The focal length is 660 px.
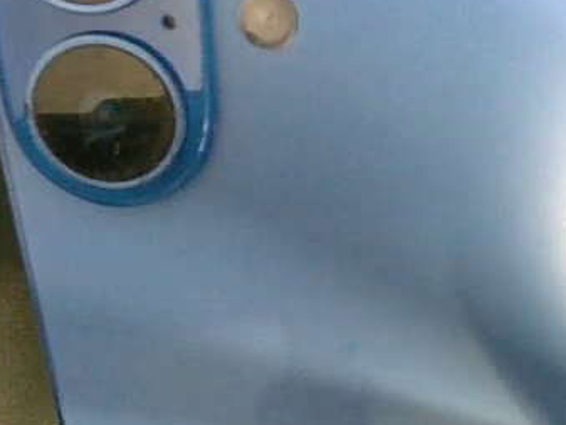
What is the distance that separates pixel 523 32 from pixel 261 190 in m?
0.030

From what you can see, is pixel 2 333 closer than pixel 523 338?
No

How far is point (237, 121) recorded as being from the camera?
67mm

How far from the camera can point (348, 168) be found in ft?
0.227

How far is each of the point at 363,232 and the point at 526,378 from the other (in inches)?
1.19

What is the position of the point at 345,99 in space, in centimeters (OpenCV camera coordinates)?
(0.6, -1.1, 6.6)

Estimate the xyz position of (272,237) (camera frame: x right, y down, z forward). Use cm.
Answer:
(-0.1, 0.3, 7.3)

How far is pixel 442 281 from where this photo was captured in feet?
0.245

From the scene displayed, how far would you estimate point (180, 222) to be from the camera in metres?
0.072

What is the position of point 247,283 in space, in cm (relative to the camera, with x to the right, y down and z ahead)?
(-0.4, 0.8, 7.5)

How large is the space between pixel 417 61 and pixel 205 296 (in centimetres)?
3.5

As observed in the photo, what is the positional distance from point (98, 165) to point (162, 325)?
2.1 centimetres

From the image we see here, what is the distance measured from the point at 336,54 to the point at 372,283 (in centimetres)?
2.6

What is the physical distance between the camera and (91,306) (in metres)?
0.077

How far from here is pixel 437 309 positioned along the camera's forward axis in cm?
7.6

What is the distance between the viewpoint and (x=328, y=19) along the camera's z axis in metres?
0.063

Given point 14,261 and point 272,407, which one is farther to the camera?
point 14,261

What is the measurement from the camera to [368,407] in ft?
0.272

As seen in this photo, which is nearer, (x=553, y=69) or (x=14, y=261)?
(x=553, y=69)

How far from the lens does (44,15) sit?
0.064 meters
